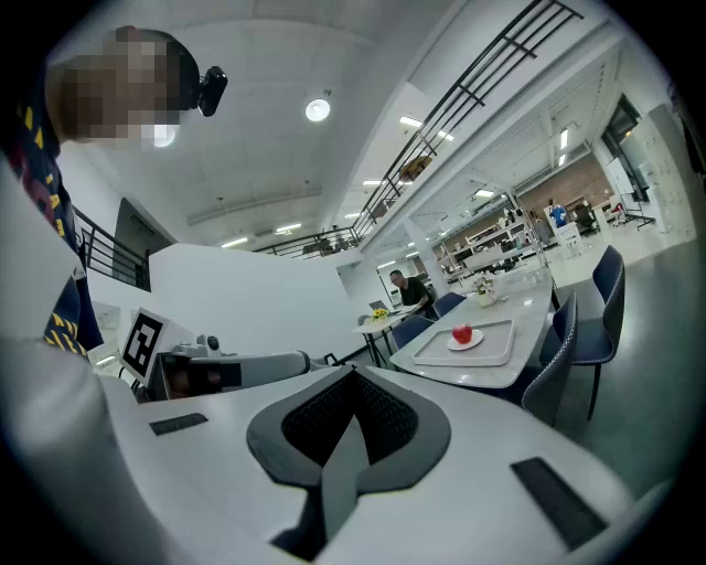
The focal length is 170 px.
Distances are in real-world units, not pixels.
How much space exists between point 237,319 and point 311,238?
3834mm

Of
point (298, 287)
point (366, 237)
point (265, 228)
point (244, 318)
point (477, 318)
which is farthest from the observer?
point (265, 228)

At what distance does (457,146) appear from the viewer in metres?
1.932

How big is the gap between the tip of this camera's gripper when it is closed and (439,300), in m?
1.412

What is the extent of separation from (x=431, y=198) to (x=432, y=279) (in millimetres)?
1742

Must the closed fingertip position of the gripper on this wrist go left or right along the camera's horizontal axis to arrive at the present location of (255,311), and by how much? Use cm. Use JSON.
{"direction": "left", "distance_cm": 161.4}

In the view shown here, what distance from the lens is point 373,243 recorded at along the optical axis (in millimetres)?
5158

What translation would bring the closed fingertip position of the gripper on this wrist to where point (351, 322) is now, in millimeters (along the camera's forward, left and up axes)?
(3390, 56, -726)

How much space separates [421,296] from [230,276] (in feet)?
10.045

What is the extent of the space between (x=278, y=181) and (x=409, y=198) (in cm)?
439.0

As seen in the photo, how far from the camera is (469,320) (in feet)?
2.614

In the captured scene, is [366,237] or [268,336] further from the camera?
[366,237]

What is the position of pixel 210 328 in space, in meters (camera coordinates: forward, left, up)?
(1.959, 2.110, -0.616)

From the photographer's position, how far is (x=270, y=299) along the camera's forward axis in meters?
2.726

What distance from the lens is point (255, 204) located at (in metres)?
5.055

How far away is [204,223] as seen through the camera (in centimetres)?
453.1

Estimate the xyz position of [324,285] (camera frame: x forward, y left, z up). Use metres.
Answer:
(3.494, 0.623, 0.019)

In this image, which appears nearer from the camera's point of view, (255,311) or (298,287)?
(255,311)

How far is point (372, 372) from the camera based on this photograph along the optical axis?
0.096 m

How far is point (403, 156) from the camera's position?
3216 millimetres

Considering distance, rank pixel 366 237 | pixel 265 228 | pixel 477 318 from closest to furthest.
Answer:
pixel 477 318 < pixel 366 237 < pixel 265 228

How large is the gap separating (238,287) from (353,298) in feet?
12.742

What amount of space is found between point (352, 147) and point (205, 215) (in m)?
5.194

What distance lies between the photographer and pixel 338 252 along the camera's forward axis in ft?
17.906

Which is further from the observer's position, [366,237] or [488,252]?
[366,237]

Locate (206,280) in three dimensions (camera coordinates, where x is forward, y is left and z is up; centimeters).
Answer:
(217.5, 237.5, 8.7)

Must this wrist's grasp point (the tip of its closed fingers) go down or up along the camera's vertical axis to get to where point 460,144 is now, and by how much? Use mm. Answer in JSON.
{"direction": "up", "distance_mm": 2274}
